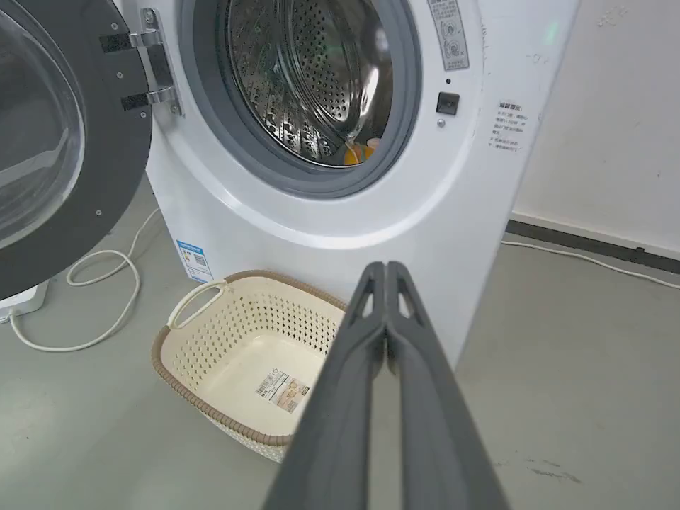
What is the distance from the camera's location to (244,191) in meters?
0.60

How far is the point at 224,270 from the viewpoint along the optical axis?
734mm

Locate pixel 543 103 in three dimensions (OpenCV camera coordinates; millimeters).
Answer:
(194, -145, 309)

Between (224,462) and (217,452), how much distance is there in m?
0.02

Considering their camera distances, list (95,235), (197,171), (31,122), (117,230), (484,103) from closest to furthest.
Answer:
(484,103), (31,122), (95,235), (197,171), (117,230)

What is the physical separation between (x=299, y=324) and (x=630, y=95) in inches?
33.14

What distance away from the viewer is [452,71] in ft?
1.14

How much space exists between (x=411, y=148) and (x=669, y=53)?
2.139 ft

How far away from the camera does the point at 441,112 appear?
37.7 cm

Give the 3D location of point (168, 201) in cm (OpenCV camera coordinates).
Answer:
(-31.7, -10.0, 67.9)

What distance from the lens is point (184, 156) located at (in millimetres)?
592

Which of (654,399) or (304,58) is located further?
(304,58)

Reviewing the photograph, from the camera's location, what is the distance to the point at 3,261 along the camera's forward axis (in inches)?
18.13

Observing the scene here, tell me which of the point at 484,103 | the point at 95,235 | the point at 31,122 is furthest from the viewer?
the point at 95,235

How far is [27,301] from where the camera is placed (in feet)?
2.61

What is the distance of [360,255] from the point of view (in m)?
0.53

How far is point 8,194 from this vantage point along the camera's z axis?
393mm

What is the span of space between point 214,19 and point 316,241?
33.9cm

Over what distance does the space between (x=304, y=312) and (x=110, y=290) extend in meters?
0.50

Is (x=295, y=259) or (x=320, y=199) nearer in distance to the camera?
(x=320, y=199)

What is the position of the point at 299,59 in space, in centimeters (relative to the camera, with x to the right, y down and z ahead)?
(-9.2, -45.2, 80.8)

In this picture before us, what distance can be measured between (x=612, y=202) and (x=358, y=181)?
726mm

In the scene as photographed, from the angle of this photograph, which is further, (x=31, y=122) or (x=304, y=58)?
(x=304, y=58)
